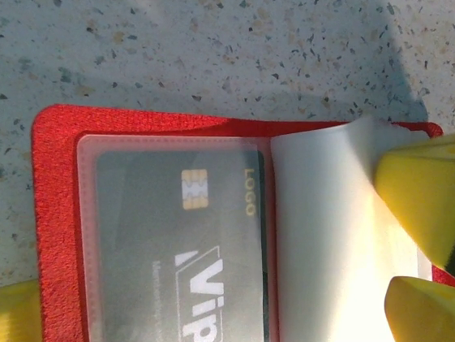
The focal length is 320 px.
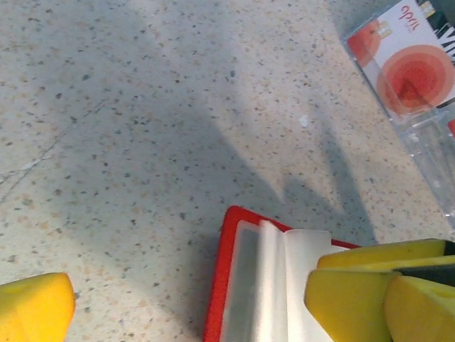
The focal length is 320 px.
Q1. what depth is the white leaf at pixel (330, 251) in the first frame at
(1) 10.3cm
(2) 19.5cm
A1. (1)

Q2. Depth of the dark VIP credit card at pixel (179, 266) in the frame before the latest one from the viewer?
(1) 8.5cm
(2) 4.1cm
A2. (1)

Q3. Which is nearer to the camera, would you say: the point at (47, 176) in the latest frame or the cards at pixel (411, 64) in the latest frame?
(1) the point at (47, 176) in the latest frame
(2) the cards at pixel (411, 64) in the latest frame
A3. (1)

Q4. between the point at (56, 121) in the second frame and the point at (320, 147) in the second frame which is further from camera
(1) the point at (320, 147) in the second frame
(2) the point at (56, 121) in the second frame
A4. (1)

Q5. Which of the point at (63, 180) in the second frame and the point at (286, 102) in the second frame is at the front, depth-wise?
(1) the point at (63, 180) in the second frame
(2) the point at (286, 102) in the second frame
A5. (1)

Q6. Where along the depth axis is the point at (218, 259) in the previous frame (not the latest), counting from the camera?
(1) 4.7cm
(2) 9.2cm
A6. (2)

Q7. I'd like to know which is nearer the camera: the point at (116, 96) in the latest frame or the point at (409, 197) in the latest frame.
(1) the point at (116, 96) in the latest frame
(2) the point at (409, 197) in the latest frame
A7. (1)

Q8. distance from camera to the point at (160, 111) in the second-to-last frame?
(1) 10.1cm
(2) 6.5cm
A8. (1)

